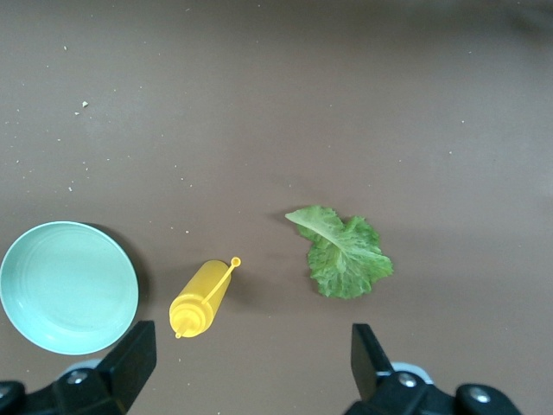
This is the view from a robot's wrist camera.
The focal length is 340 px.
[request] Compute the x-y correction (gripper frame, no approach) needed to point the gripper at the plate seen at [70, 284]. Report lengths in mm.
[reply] 296 mm left; 91 mm down.
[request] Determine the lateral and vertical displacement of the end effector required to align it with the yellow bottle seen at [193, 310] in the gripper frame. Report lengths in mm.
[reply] 76 mm left; 66 mm down.
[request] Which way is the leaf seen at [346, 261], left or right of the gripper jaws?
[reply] Right.
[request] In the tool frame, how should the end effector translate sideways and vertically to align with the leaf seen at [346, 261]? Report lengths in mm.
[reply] 110 mm right; 50 mm down.
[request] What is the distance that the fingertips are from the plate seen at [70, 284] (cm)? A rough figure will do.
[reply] Around 45 cm.
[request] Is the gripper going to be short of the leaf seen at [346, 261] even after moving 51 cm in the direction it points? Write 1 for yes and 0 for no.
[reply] 0
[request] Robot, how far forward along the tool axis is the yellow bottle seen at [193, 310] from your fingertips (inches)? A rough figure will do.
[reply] Around 7 in.
